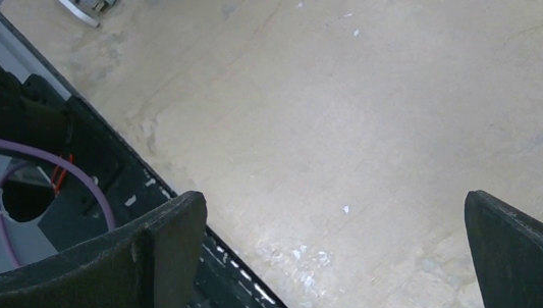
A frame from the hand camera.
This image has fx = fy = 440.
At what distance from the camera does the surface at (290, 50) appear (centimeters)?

43.9

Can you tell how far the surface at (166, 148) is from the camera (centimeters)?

48.2

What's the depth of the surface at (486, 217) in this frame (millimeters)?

121

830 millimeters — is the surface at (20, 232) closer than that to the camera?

yes

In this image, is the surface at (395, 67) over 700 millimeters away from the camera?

no

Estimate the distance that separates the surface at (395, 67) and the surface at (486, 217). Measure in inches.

11.2

